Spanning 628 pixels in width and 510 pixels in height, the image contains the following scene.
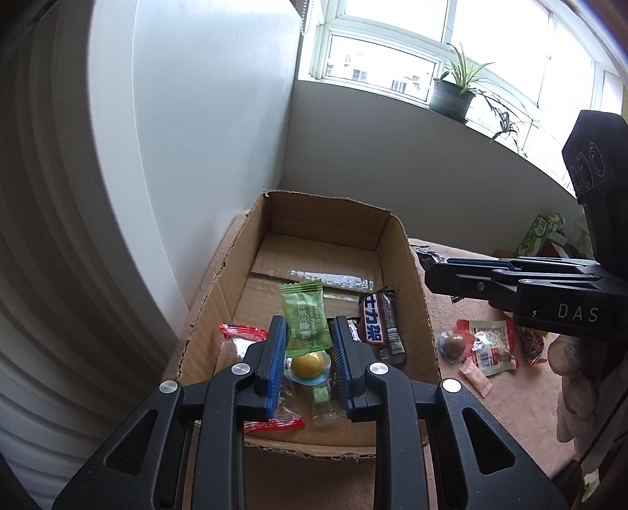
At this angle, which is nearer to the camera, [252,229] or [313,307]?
[313,307]

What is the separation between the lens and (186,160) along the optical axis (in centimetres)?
17.9

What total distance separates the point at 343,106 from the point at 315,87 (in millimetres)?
100

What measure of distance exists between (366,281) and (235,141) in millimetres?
250

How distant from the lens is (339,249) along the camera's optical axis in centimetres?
31.4

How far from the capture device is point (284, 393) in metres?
0.163

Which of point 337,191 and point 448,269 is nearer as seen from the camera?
point 448,269

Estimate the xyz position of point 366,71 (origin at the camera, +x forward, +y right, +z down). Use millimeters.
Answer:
(691, 218, -722)

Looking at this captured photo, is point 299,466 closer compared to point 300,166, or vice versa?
point 299,466

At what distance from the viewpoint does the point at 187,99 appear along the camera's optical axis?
14.7 cm

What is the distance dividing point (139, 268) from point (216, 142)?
16.8cm

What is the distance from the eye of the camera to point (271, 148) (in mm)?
509

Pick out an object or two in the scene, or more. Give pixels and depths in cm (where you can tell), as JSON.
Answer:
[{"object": "open cardboard box", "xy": [416, 283], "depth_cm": 20.8}, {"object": "yellow jelly cup", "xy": [308, 365], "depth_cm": 17.1}, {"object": "red-edged clear bag", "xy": [236, 341]}, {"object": "brown chocolate bar", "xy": [383, 324], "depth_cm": 21.0}, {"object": "green candy packet", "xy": [303, 318], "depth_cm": 12.5}, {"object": "pink cloth", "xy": [522, 404]}]

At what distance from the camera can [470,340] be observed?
0.225 m

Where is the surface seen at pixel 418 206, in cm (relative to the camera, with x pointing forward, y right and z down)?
(79.4, 39.4, -19.5)

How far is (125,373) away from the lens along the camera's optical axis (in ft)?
0.824

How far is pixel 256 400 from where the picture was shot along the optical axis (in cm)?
6.8

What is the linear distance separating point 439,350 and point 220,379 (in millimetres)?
236
